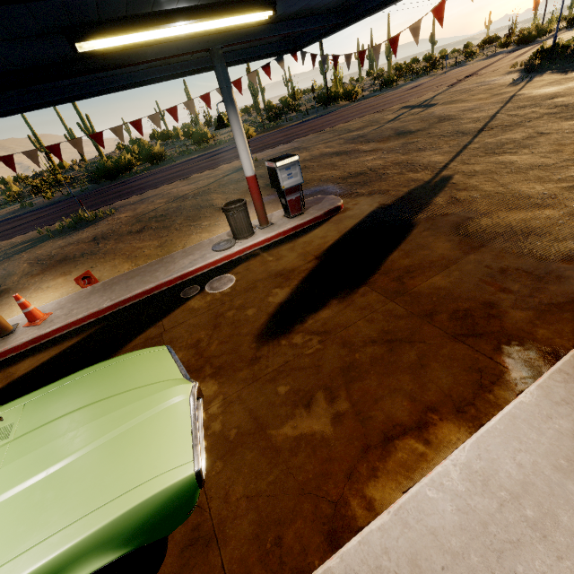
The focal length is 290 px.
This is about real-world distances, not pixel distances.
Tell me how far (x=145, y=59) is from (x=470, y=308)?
7024 millimetres

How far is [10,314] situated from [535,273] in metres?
11.2

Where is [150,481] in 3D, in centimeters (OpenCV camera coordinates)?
(-102, 144, 213)

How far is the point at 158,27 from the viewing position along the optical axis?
4.06 meters

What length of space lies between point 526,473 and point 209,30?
7764 millimetres

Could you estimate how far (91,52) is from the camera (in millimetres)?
4793

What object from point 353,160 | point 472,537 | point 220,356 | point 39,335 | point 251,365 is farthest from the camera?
point 353,160

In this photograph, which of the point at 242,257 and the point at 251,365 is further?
the point at 242,257

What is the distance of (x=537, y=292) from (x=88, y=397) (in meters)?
5.71

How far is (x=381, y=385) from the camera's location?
346 cm

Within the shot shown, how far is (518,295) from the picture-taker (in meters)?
4.05

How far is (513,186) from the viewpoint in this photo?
22.9 feet

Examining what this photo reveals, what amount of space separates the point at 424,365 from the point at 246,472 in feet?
7.69

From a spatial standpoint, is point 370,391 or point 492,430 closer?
point 492,430

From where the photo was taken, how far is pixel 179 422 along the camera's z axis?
2557mm

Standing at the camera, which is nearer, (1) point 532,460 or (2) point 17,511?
(2) point 17,511

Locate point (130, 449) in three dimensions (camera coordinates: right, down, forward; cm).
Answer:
(-128, 133, 235)

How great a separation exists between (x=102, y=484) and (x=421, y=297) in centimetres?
444

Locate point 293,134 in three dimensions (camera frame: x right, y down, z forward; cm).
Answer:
(47, -1058, 1997)

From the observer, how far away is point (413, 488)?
2.34m

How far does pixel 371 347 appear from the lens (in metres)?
3.87

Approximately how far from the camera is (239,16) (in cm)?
436

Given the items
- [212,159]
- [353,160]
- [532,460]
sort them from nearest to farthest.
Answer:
[532,460], [353,160], [212,159]
